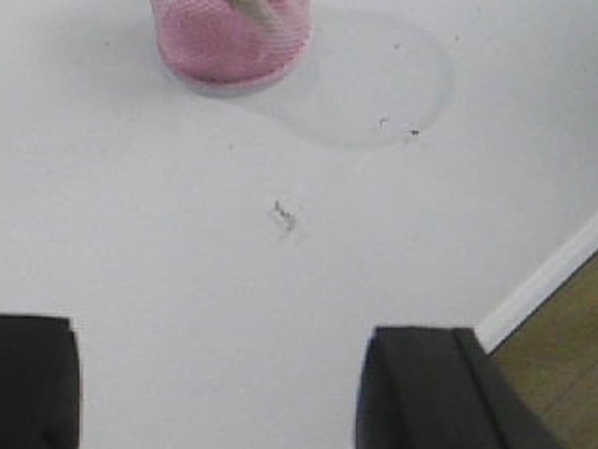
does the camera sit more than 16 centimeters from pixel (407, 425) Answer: No.
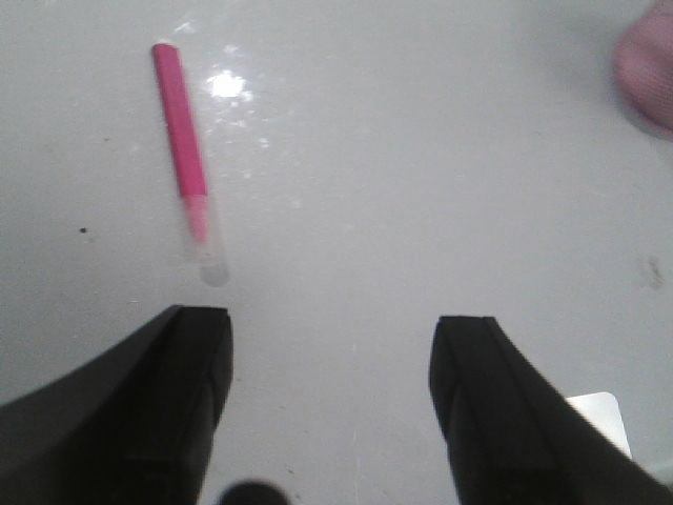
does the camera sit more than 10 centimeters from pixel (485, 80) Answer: Yes.
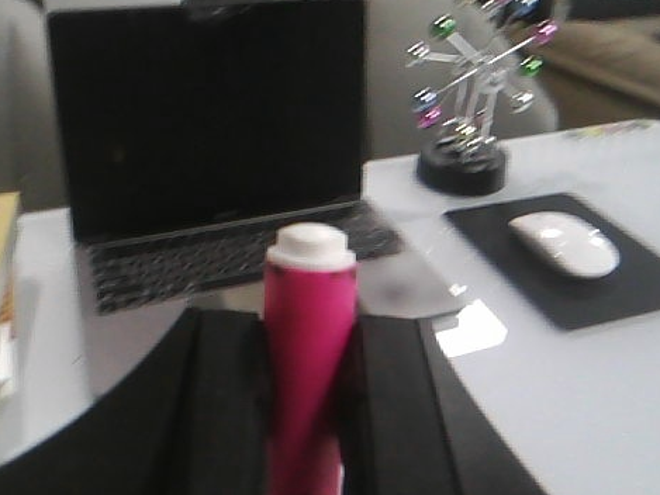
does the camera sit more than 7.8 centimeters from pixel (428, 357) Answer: Yes.
